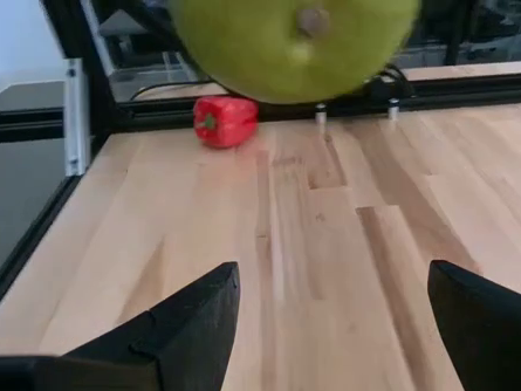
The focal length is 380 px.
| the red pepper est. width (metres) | 0.082 |
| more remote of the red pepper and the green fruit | red pepper |
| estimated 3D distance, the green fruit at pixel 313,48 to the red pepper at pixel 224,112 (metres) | 0.366 |
